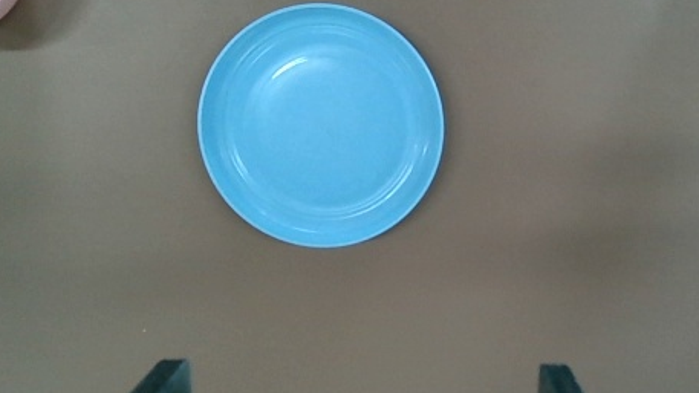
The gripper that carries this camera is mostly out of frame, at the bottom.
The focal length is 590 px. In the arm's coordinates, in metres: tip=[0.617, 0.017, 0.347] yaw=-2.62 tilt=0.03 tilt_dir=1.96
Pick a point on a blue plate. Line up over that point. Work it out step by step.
Blue plate: pixel (321, 107)
Going straight down, the gripper lands at: (394, 173)
Gap right in the image ≈ -0.059 m
Gap up in the image ≈ 0.057 m
Image right, in the arm's axes = (cos(yaw), sin(yaw)) = (cos(-2.62), sin(-2.62)) = (-0.867, -0.498)
Image up, in the arm's axes = (-sin(yaw), cos(yaw)) = (0.498, -0.867)
Move = gap right * image right + gap up * image up = -0.059 * (-0.867, -0.498) + 0.057 * (0.498, -0.867) = (0.080, -0.020) m
Target = tip + move = (0.617, 0.017) + (0.080, -0.020) = (0.697, -0.003) m
Distance to move = sqrt(0.080^2 + (-0.020)^2) = 0.082 m
Lined up to begin with (within 0.02 m)? 0.082 >= 0.02, so no
